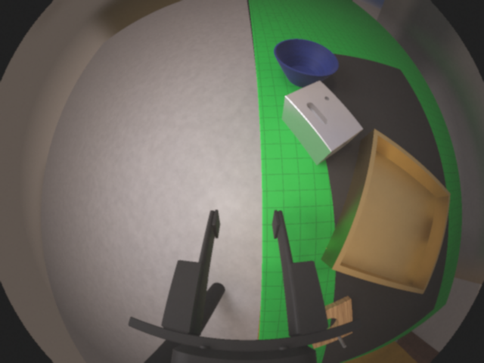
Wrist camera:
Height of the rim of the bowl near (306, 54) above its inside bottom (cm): 4.4 cm
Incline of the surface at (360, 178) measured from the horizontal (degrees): 90°
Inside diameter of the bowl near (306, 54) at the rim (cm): 8.9 cm
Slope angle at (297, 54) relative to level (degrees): 65°
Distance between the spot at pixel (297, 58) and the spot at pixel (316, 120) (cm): 15.2 cm
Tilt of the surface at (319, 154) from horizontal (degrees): 90°
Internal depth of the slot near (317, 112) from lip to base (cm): 0.8 cm
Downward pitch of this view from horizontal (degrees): 77°
